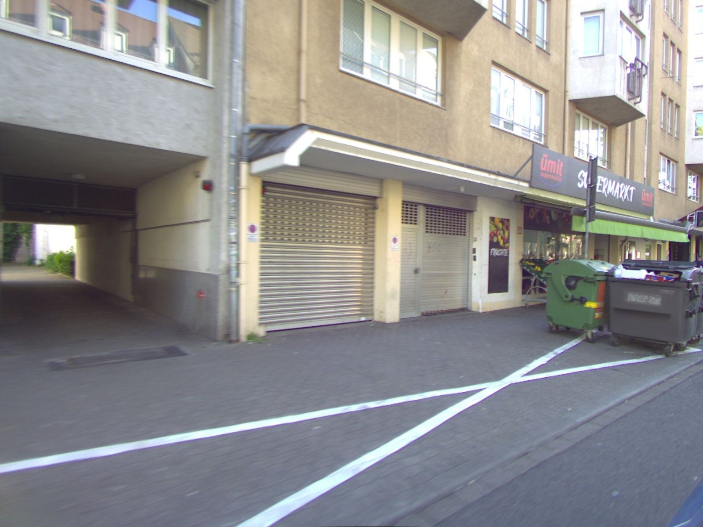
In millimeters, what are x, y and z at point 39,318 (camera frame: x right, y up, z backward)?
(-6049, -1027, -8779)

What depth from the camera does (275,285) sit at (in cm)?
809

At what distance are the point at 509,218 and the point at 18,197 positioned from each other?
11894 mm

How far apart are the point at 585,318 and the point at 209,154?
7215 millimetres

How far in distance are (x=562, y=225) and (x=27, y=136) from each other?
1401 centimetres

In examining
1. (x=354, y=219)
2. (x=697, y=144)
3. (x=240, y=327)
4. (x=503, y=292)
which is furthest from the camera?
(x=697, y=144)

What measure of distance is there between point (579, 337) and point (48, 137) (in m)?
9.29

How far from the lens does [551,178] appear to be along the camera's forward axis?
10.9 metres

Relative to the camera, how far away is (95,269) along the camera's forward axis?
16680 mm

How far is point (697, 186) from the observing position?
78.2 ft

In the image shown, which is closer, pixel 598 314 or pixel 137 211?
pixel 598 314

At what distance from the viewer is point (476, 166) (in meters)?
9.04

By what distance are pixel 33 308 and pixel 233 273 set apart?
20.8ft

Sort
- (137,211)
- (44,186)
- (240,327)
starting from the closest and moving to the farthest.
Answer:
1. (240,327)
2. (44,186)
3. (137,211)

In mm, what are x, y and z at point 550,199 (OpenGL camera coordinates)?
(5213, 1611, -11158)

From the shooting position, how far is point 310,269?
8.52 meters

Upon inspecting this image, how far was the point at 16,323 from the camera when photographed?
819 centimetres

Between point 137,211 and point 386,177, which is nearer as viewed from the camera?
point 386,177

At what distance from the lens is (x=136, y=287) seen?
11426 millimetres

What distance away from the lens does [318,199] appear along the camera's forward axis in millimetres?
8622

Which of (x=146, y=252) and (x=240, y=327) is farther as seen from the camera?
(x=146, y=252)

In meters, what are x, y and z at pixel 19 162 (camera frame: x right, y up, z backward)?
(-6.21, 1.83, -8.45)

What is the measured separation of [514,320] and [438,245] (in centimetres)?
254
